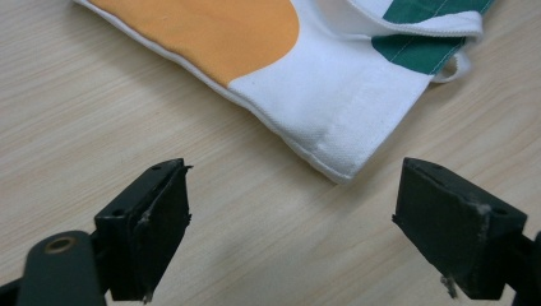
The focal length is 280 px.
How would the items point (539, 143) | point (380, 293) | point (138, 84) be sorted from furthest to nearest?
point (138, 84)
point (539, 143)
point (380, 293)

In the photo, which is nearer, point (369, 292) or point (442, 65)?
point (369, 292)

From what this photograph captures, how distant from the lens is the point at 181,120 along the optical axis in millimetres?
165

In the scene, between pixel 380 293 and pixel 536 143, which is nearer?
pixel 380 293

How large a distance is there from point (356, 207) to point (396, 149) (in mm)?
40

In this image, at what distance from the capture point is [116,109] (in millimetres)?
173

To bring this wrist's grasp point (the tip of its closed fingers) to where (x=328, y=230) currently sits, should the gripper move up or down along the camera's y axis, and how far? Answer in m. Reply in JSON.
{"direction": "down", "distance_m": 0.028}

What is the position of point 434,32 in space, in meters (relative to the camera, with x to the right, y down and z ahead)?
(0.102, -0.075, 0.172)

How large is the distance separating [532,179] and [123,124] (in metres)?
0.222

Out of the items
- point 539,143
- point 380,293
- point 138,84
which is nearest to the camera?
point 380,293

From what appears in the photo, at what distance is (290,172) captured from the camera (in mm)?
144

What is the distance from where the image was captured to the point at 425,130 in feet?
0.498

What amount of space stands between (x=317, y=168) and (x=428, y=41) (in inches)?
4.53

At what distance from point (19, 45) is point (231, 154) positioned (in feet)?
0.662

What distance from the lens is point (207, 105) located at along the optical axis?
0.557ft

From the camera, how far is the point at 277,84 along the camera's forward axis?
16.4 centimetres

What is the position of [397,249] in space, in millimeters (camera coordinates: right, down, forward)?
(56, 43, 122)

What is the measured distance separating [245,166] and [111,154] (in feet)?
0.255

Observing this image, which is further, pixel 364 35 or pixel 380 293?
pixel 364 35

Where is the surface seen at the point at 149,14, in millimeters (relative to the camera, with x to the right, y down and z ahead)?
(-86, -99, 195)

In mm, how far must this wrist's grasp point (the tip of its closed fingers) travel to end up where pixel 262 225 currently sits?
34

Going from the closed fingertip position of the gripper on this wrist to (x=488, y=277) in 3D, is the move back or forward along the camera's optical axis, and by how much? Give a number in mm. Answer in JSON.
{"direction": "back", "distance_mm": 51}

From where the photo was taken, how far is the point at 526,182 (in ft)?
0.440

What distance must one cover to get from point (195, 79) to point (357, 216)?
130 mm

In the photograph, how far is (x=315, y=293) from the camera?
11.5 cm

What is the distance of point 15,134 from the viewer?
0.549 ft

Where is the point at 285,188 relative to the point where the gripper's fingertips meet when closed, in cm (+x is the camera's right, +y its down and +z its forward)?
(-0.2, 1.0, 2.6)
